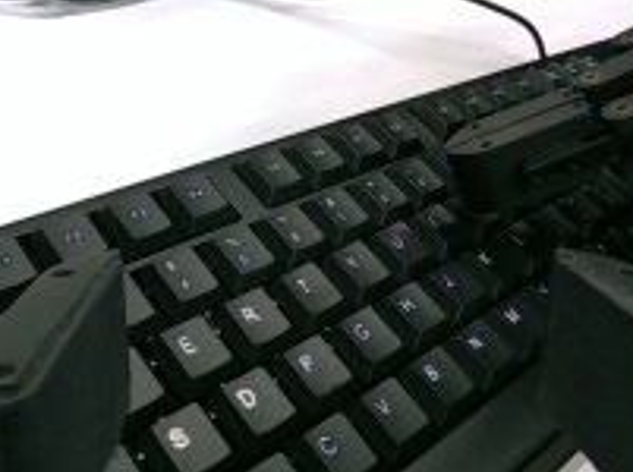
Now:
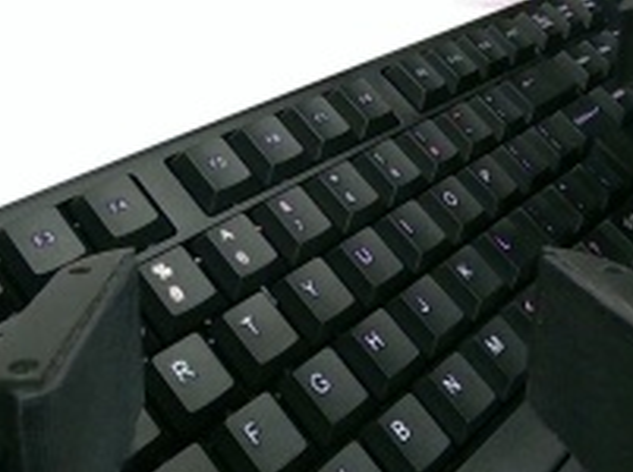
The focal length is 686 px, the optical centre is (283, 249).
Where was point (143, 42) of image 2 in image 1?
[209, 91]
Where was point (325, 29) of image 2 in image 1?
[361, 84]
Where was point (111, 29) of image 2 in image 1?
[184, 81]
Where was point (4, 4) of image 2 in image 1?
[99, 61]
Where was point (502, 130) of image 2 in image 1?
hidden
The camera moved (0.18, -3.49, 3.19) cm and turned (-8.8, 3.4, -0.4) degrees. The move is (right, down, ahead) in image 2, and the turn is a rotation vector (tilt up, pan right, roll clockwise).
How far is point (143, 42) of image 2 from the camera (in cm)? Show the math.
In image 1: (209, 91)
Lens distortion: small
With the camera's turn undone = (209, 91) rotated by (8.8, -3.4, 0.4) degrees = (164, -28)
Disparity in y = -28 - 42 = -70 px
Pixels from centre = -28 - 249 = -277 px
Depth = (focal length * move down - pixels from centre * move ahead) / disparity = (686 * (-3.49) - (-277) * 3.19) / (-70) = (-2394.14 - (-883.63)) / (-70) = -1510.51 / (-70) = 21.6 cm
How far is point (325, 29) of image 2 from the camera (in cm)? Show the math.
In image 1: (361, 84)
Lens distortion: small
With the camera's turn undone = (361, 84) rotated by (8.8, -3.4, 0.4) degrees = (324, -31)
Disparity in y = -31 - 29 = -60 px
Pixels from centre = -31 - 249 = -280 px
Depth = (focal length * move down - pixels from centre * move ahead) / disparity = (686 * (-3.49) - (-280) * 3.19) / (-60) = (-2394.14 - (-893.2)) / (-60) = -1500.94 / (-60) = 25.0 cm
